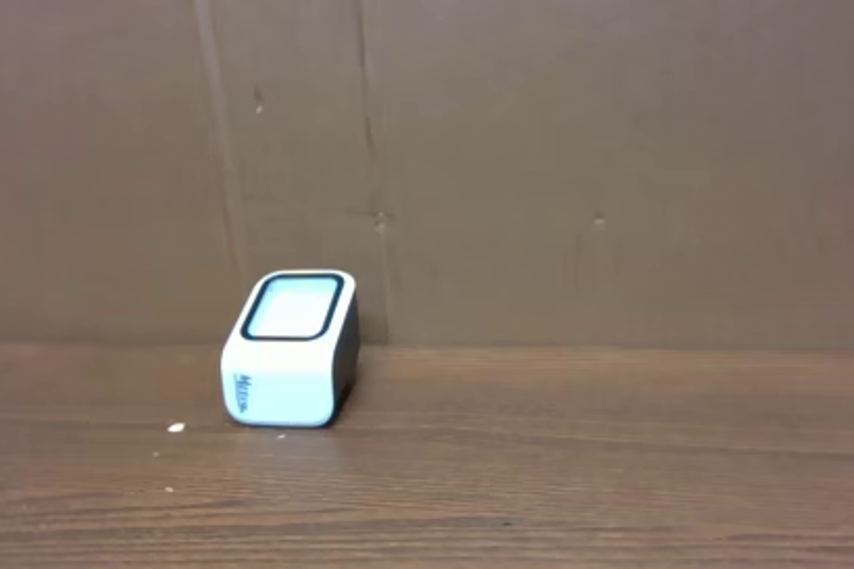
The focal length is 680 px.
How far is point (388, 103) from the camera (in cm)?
57.9
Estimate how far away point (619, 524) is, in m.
0.400
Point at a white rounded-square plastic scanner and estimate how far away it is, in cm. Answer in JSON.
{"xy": [290, 351], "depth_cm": 51.4}
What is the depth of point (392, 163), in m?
0.600
